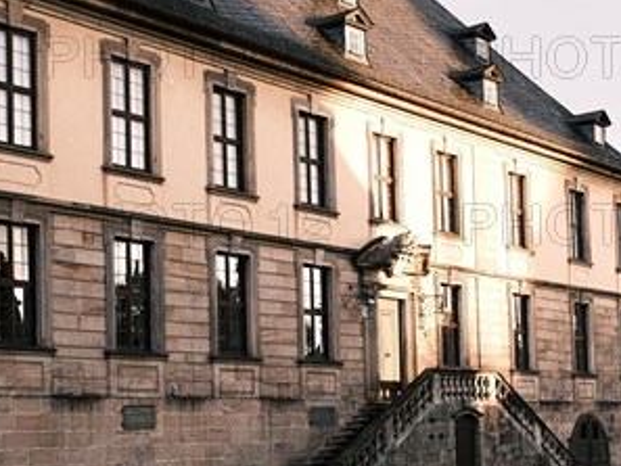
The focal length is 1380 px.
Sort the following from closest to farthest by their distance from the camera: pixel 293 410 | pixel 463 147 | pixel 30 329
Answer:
pixel 30 329
pixel 293 410
pixel 463 147

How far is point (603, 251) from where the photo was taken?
1874 inches

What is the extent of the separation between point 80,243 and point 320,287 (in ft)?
27.8

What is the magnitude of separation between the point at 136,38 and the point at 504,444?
589 inches

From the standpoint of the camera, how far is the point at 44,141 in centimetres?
2713

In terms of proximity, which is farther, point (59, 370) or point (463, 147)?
point (463, 147)

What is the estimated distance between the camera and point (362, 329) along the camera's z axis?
35280 mm

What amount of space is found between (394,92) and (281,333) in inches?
316

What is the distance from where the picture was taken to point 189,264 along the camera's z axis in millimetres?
30297

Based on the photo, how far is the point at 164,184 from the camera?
2985cm

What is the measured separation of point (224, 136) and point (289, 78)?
2.93m

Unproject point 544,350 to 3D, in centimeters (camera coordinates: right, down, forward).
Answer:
(734, 368, 4367)

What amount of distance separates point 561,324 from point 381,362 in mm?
10062

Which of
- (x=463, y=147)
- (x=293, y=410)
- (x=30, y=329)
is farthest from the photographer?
(x=463, y=147)

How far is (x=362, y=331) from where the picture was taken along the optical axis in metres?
35.3

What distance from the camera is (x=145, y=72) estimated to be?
30.0m

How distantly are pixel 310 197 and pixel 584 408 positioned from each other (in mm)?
15163

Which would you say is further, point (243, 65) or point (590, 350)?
point (590, 350)

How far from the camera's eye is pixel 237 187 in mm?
32327

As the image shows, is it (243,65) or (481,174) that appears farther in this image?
(481,174)

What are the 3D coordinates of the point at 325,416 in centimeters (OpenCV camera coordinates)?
(36, 448, 3363)

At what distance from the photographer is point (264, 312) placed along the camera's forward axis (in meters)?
32.2

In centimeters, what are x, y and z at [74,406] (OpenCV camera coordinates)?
(-465, 341, 2697)
